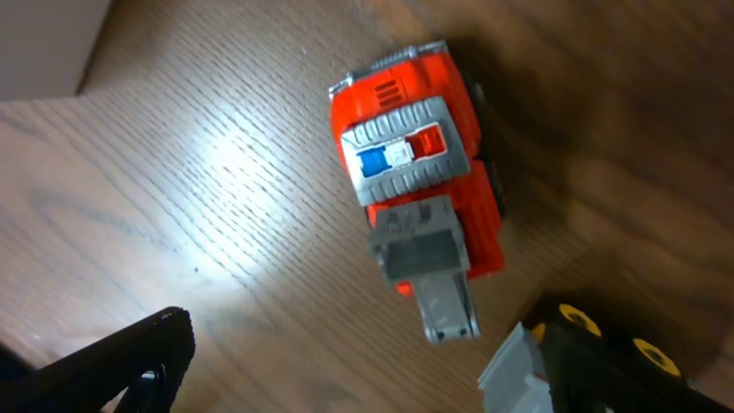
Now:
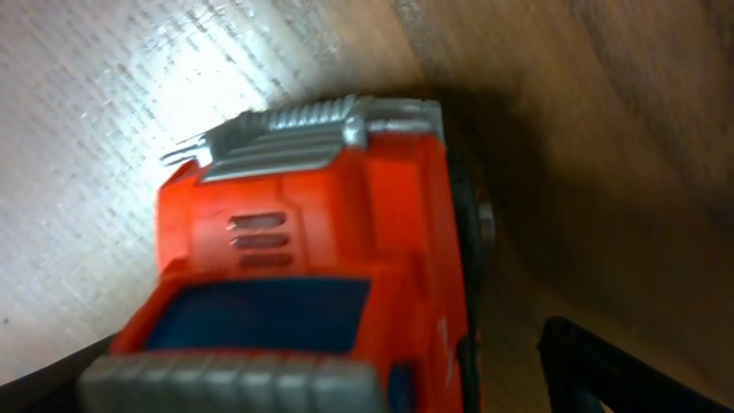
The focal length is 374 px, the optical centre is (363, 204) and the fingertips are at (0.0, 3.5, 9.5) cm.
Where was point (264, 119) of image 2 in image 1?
[368, 66]
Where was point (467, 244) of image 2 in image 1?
[472, 97]
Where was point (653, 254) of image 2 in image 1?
[572, 102]
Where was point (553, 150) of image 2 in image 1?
[504, 59]
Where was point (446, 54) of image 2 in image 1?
[441, 25]
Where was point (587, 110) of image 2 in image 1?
[514, 35]
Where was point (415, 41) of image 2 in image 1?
[425, 24]
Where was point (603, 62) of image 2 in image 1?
[514, 11]
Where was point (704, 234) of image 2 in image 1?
[593, 84]
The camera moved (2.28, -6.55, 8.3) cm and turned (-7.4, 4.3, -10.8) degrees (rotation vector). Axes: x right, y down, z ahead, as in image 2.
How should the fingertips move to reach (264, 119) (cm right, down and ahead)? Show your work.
In image 1: (368, 66)
Lens distortion: small
Corrected for the turn = (368, 66) rotated by (7.4, -4.3, 10.8) degrees = (372, 9)
Shift in y = 9 − 119 = -110 px
Pixels from centre = 9 − 204 = -195 px
Depth = (focal length × move down − pixels from centre × move ahead) / shift = (374 × (-6.55) − (-195) × 8.3) / (-110) = (-2449.7 − (-1618.5)) / (-110) = -831.2 / (-110) = 7.6 cm
Right of the camera = (x − centre x) × depth / focal length = (264 − 363) × 7.6 / 374 = -2.0 cm
Down from the camera = (y − centre y) × depth / focal length = (119 − 204) × 7.6 / 374 = -1.7 cm
From the fingertips = (right, down, depth) − fingertips = (-2.0, -1.7, 7.6) − (0.0, 3.5, 9.5) = (-2.0, -5.2, -1.9) cm
Between the fingers? no
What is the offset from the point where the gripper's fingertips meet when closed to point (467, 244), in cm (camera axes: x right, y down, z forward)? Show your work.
In image 1: (472, 97)
Lens distortion: small
Corrected for the turn = (472, 97) rotated by (7.4, -4.3, 10.8) degrees = (469, 66)
Shift in y = 66 − 244 = -178 px
Pixels from centre = 66 − 204 = -138 px
Depth = (focal length × move down − pixels from centre × move ahead) / shift = (374 × (-6.55) − (-138) × 8.3) / (-178) = (-2449.7 − (-1145.4)) / (-178) = -1304.3 / (-178) = 7.3 cm
Right of the camera = (x − centre x) × depth / focal length = (467 − 363) × 7.3 / 374 = 2.0 cm
Down from the camera = (y − centre y) × depth / focal length = (244 − 204) × 7.3 / 374 = 0.8 cm
From the fingertips = (right, down, depth) − fingertips = (2.0, 0.8, 7.3) − (0.0, 3.5, 9.5) = (2.0, -2.7, -2.2) cm
Between the fingers? no
